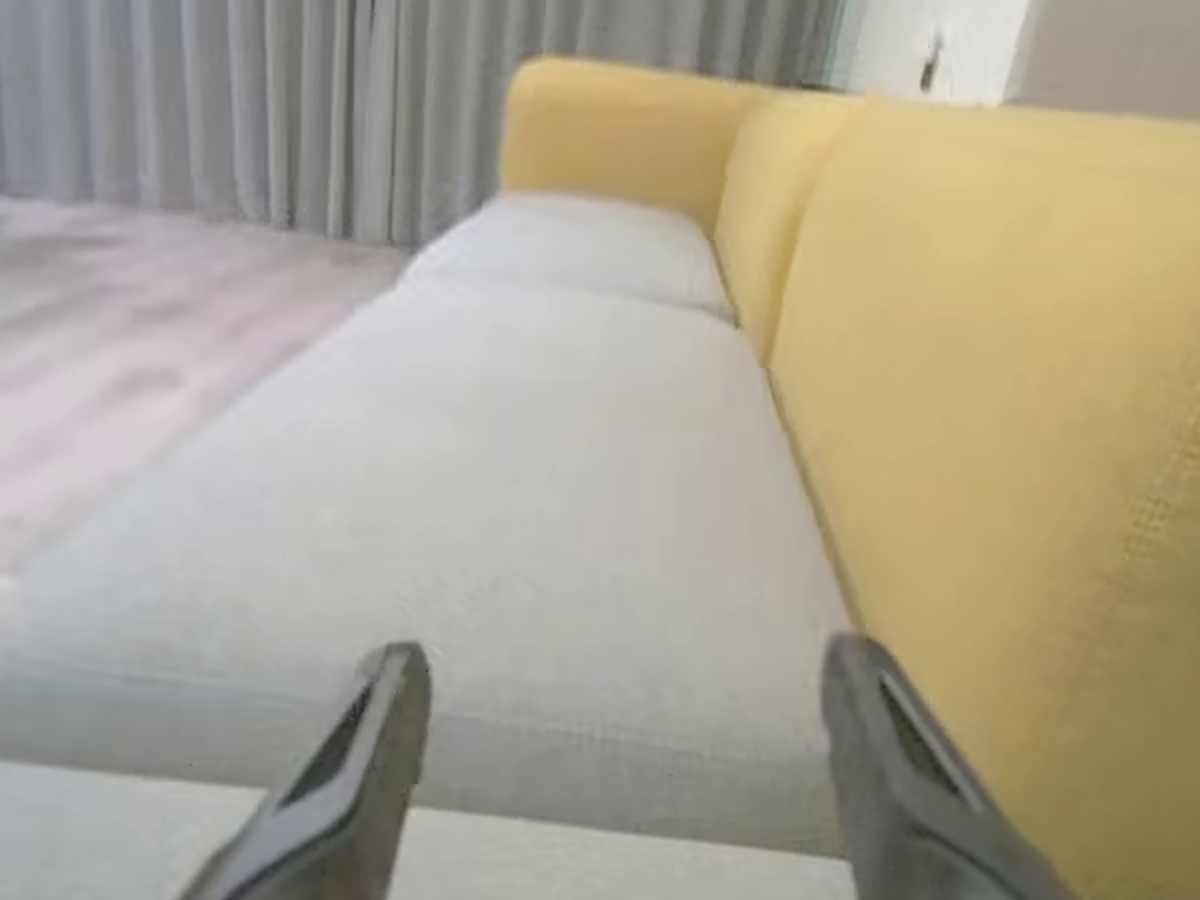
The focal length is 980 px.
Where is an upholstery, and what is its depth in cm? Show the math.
Position in the image: (499, 489)
Opposite edges: (111, 504), (837, 590)
Size in the image = √((837 - 111)² + (590 - 504)²) = 731 px
Real size ≈ 51.1 cm
Depth = focal length · real size / size in the image = 980 · 51.1 / 731 = 68.5 cm
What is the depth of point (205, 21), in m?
3.238
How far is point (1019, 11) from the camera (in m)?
1.522
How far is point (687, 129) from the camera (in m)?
2.495
